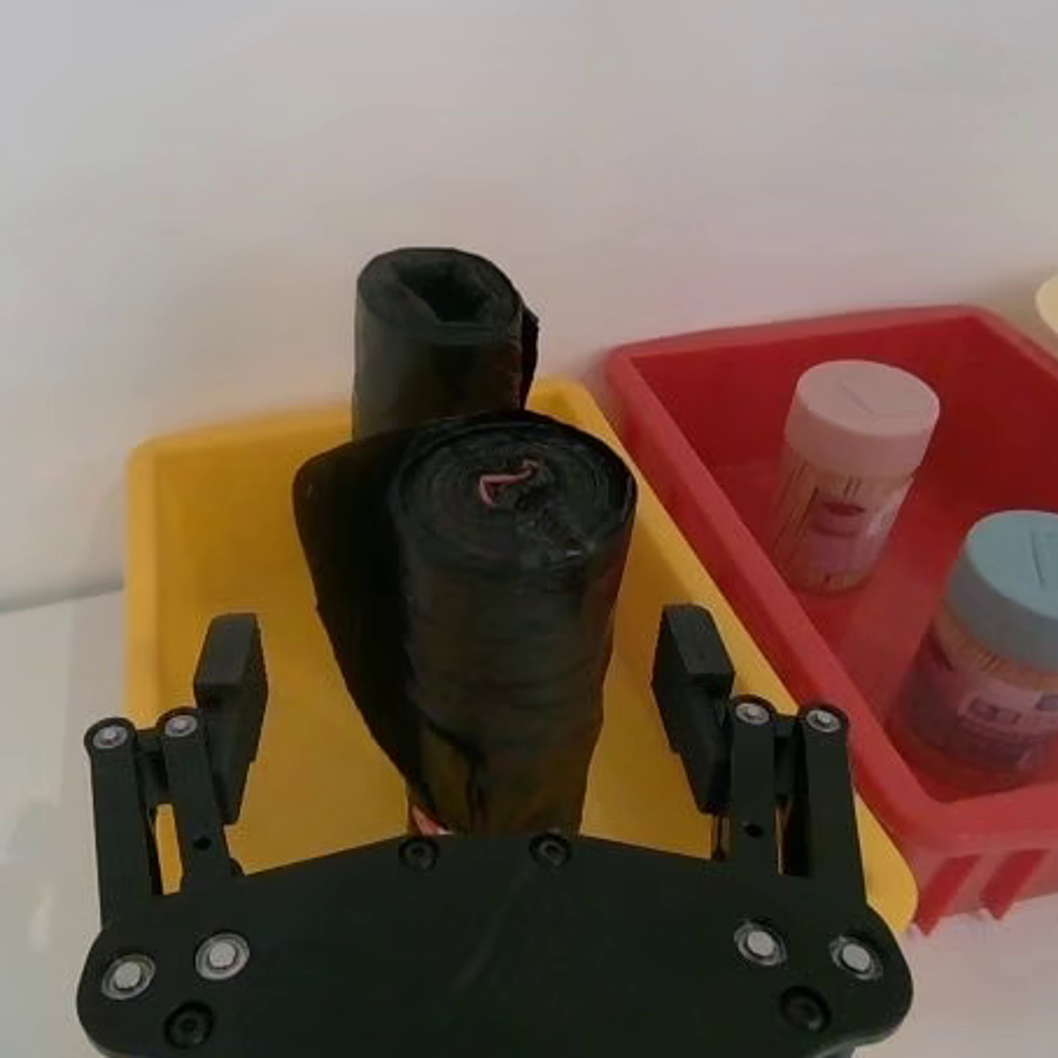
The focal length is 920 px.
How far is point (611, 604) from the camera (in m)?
0.175
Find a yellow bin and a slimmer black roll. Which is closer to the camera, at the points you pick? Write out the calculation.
Yellow bin: at (215, 548), depth ≈ 38.2 cm
Slimmer black roll: at (490, 523), depth ≈ 16.4 cm
Comparison: 16.4 < 38.2
Closer to the camera: slimmer black roll
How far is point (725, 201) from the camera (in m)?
0.366
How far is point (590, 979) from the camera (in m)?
0.097
